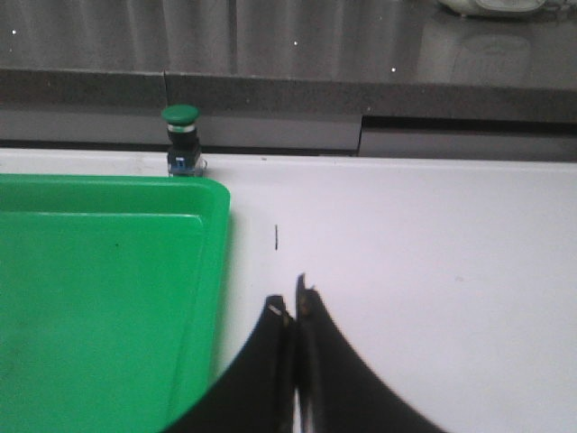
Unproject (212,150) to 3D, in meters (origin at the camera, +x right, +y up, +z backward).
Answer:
(-0.091, 0.069, -0.549)

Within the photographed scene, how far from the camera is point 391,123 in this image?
538 mm

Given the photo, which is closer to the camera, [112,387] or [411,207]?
[112,387]

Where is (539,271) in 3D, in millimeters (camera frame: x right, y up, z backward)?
(214, -56, -378)

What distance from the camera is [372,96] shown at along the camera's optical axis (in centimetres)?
50.1

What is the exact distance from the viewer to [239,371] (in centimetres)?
7.7

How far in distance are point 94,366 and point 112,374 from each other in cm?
1.4

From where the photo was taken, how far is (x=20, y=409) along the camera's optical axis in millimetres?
254

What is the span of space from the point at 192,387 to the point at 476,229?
1.009 ft

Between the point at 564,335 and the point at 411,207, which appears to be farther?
the point at 411,207

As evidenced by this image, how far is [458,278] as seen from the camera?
0.37 meters

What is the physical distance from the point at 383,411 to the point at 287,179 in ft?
1.42

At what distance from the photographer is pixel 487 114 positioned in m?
0.52

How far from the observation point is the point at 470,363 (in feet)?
0.97

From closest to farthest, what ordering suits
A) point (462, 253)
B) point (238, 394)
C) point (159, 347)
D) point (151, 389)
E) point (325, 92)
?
point (238, 394) < point (151, 389) < point (159, 347) < point (462, 253) < point (325, 92)

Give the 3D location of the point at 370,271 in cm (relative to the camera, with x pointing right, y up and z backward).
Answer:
(7.0, -5.4, -36.9)

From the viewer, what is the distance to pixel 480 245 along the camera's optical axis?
40.5cm

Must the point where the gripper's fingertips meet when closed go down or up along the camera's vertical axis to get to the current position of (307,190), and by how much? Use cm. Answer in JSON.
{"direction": "up", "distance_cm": 4.8}

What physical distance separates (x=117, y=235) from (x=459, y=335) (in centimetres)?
28.7

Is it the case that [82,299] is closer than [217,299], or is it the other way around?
[217,299]

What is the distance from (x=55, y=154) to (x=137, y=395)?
13.99 inches

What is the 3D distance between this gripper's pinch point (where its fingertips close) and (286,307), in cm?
1.6

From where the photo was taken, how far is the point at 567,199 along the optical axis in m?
0.48

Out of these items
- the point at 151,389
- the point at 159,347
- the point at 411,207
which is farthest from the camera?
the point at 411,207

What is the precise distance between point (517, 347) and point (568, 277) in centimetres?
10.8

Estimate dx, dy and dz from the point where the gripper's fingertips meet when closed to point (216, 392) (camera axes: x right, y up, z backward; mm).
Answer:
(-14, 2, 46)

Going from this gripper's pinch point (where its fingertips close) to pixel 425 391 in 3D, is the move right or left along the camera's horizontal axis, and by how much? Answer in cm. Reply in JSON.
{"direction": "right", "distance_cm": 8.4}
